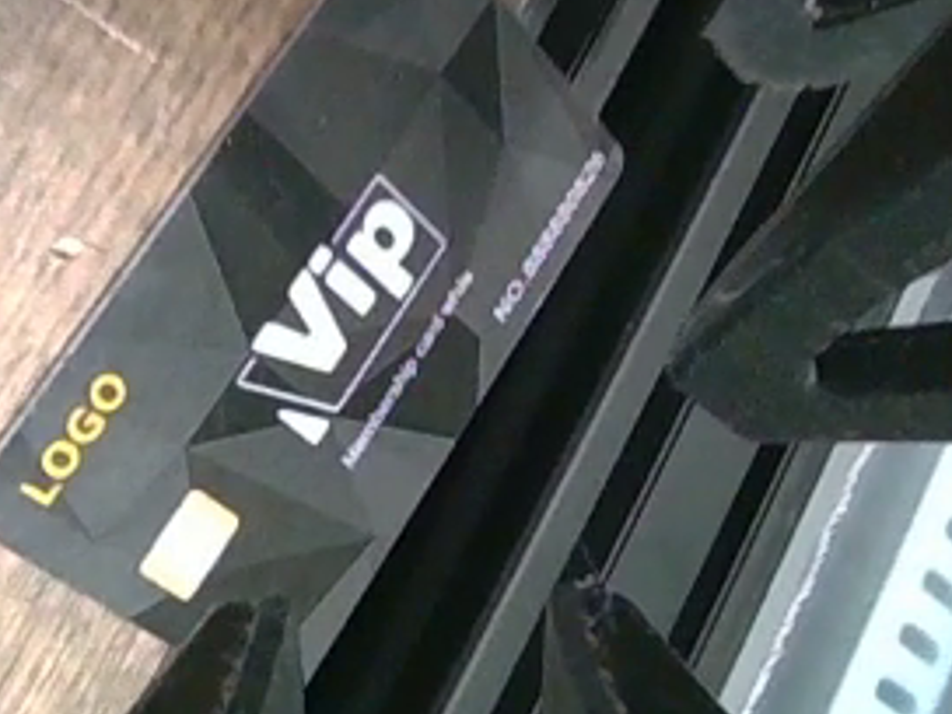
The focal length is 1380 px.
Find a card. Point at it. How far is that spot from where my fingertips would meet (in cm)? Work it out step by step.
Where the fingertips would meet: at (425, 679), depth ≈ 9.5 cm
Card: at (274, 379), depth ≈ 15.9 cm
Forward = object depth - fingertip depth = 15.9 - 9.5 = 6.4 cm
Right of the fingertips ≈ -1.7 cm
Down from the fingertips ≈ -1.2 cm
Straight-line distance = √(forward² + right² + down²) = √(6.4² + (-1.7)² + (-1.2)²) = 6.7 cm
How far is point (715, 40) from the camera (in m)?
0.19
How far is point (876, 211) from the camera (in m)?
0.11
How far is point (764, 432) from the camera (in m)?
0.15
